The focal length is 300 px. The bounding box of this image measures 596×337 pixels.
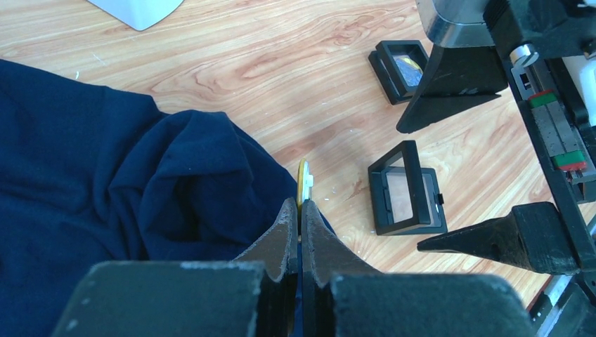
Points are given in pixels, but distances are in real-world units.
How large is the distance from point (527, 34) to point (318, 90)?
226 mm

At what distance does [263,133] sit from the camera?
288mm

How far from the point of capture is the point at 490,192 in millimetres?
355

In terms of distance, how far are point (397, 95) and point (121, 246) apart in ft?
0.986

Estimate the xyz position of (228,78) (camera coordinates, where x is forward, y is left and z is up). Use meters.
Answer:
(0.295, 0.073, 0.091)

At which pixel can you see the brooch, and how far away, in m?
(303, 184), 0.146 m

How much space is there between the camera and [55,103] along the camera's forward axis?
23.0 centimetres

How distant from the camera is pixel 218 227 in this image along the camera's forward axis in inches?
8.01

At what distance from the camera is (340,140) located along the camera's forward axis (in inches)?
12.32

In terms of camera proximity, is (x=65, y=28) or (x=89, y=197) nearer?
(x=89, y=197)

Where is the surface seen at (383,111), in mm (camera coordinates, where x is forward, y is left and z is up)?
(344, -90, 68)

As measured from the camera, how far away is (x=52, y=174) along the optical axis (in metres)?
0.207

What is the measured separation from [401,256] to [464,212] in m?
0.100

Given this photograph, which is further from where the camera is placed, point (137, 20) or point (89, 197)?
point (137, 20)

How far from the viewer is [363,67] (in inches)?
14.04

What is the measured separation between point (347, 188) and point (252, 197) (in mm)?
107

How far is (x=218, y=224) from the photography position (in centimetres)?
20.3

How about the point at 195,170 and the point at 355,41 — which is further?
the point at 355,41

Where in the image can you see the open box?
(405, 189)
